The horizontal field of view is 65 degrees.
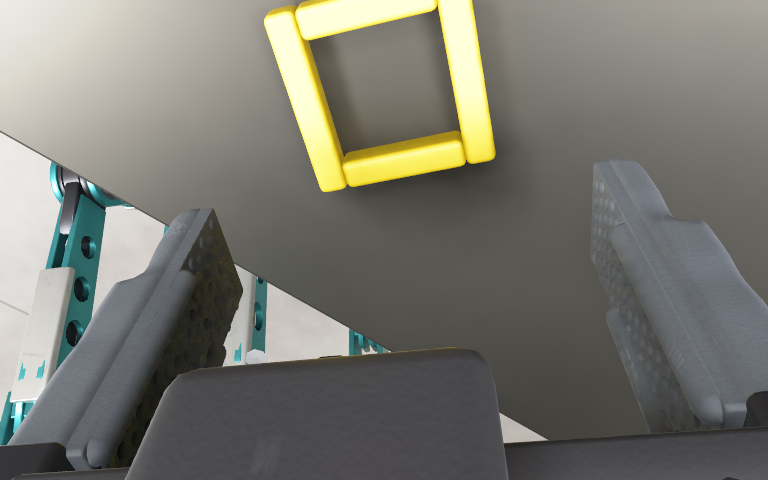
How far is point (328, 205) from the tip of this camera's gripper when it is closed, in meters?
0.06

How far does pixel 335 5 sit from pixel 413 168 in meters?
0.05

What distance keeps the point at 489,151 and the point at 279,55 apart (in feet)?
0.22

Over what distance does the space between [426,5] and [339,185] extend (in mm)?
60

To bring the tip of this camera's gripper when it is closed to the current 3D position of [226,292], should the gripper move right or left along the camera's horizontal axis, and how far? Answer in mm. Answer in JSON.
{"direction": "left", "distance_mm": 46}

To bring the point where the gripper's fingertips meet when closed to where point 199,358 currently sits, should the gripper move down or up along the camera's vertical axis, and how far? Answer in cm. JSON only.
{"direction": "down", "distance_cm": 2.9}

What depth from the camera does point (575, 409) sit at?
10.15 inches

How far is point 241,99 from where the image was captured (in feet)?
0.61

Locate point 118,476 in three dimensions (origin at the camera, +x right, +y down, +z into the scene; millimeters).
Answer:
(-34, 30, 77)

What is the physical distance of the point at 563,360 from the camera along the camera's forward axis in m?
0.24

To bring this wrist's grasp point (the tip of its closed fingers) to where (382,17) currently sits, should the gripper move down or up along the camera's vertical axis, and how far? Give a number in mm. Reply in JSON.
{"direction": "up", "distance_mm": 57}

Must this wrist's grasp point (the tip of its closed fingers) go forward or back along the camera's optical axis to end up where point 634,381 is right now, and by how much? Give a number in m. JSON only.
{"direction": "back", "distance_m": 0.040}

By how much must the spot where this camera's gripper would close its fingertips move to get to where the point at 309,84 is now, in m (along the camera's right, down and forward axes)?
(-0.026, -0.042, 0.015)

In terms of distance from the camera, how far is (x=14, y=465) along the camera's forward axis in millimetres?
92

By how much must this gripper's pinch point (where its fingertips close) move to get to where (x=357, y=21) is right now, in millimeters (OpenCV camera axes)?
(-12, -56, 5)

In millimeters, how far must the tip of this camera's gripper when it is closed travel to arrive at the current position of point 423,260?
61

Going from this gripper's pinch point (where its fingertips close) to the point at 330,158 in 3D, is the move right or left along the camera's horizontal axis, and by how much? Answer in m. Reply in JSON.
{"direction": "left", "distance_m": 0.022}

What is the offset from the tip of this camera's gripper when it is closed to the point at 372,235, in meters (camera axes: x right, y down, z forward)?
(-0.009, 0.001, 0.055)

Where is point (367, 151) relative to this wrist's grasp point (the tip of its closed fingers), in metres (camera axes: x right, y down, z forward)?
(-0.010, -0.025, 0.032)

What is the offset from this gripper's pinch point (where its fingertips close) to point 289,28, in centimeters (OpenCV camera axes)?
(-3.1, -5.5, 0.6)
